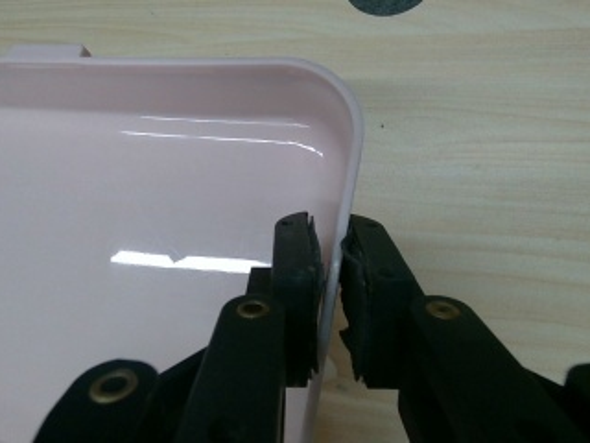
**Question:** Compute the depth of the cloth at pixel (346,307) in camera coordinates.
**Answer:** not visible

